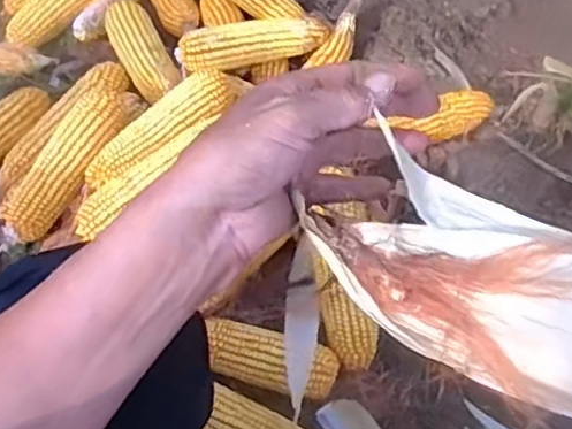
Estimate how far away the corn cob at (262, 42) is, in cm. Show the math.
Endpoints: (177, 57), (330, 31)
Real size ≈ 19.8 cm
Size in the image = √((330 - 177)² + (57 - 31)²) = 155 px
Focal length ≈ 680 px
Depth = focal length · real size / size in the image = 680 · 19.8 / 155 = 86.9 cm
